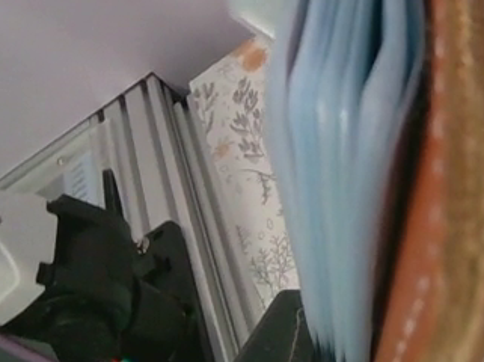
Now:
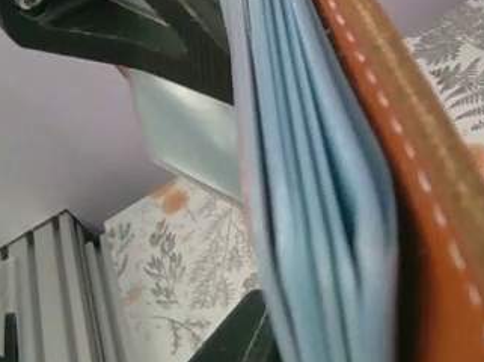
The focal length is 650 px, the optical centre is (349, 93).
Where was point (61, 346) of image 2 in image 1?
[160, 198]
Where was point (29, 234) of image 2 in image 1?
[121, 97]
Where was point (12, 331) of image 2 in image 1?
[112, 185]
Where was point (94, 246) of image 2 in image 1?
[182, 106]
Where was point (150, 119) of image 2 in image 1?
moved
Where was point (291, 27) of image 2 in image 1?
moved
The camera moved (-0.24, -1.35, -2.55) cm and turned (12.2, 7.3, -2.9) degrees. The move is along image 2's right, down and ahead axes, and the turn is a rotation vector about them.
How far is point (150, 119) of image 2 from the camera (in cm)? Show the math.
Same point in image 1: it moved, so can't triangulate
Depth by eye ≈ 17.2 cm
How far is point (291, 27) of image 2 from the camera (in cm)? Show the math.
Same point in image 1: it moved, so can't triangulate
Depth by eye ≈ 6.9 cm
